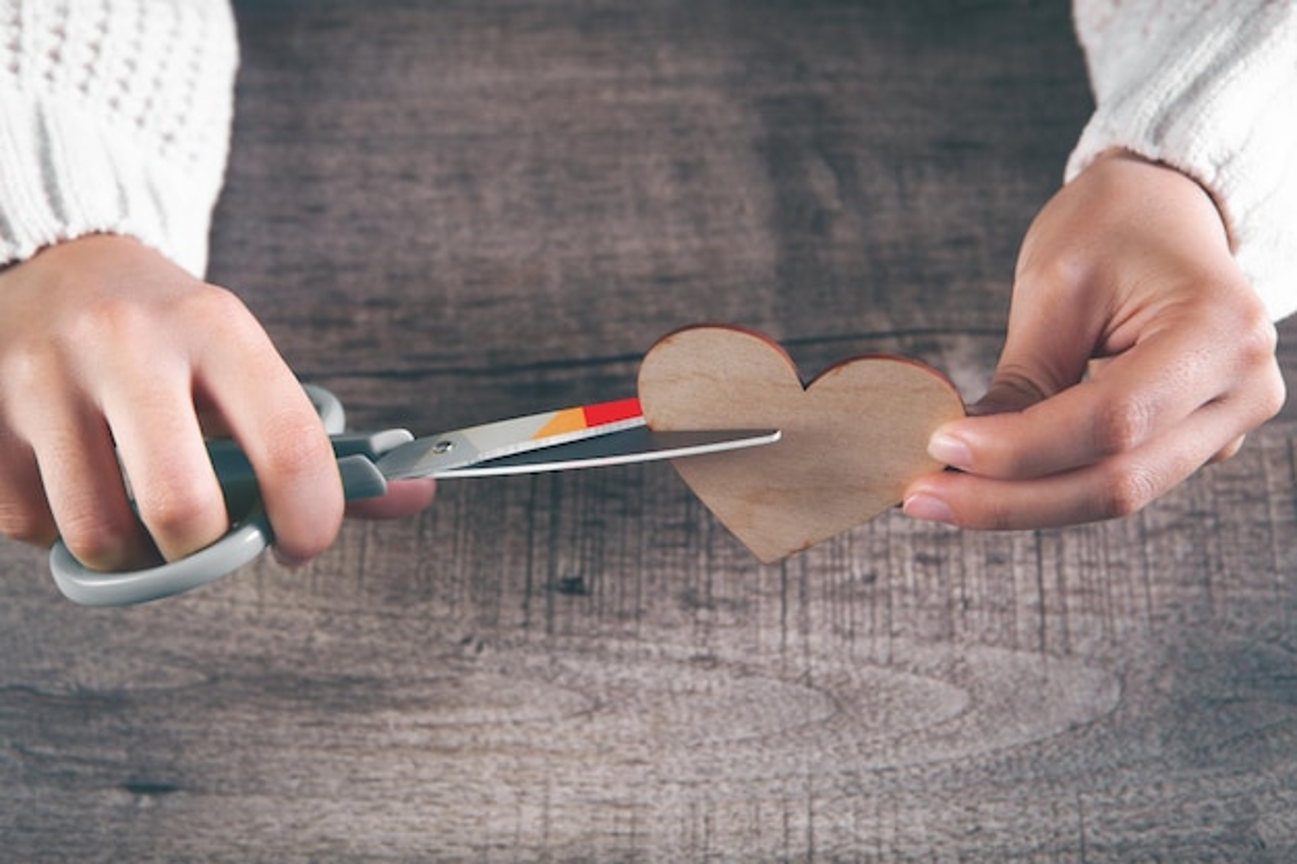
Looking through the camera, the scissors is about 496 mm away.
The distance from the camera to the spot at pixel <42, 378> is 490 mm.
The direct distance between the wooden heart near <817, 425> and the scissors near <405, 461> works out to 110 mm.
